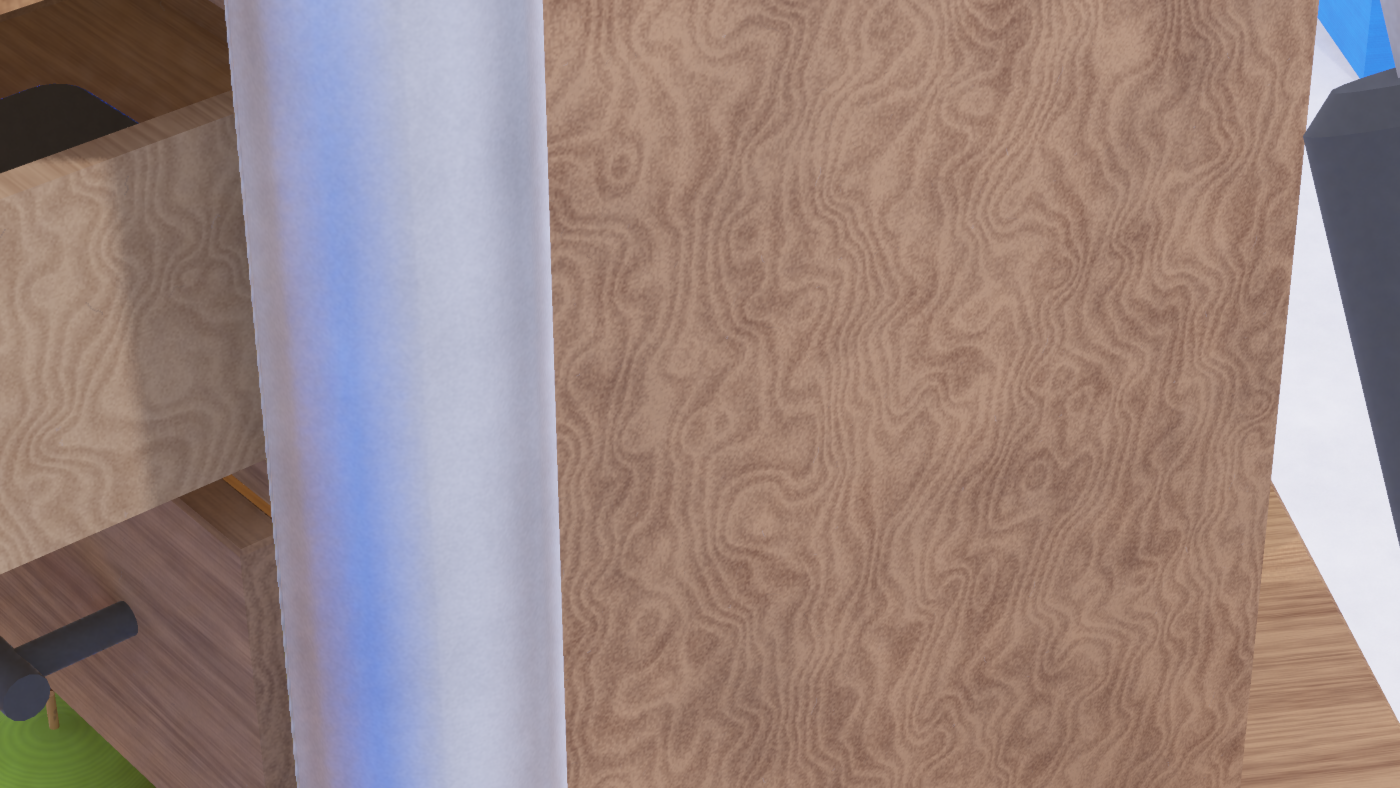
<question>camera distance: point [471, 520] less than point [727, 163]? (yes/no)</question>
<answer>Yes</answer>
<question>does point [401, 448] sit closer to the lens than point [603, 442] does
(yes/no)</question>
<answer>Yes</answer>
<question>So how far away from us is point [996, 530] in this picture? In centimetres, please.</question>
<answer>75.4 centimetres</answer>
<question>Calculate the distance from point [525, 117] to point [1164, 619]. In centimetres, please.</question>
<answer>37.3 centimetres</answer>
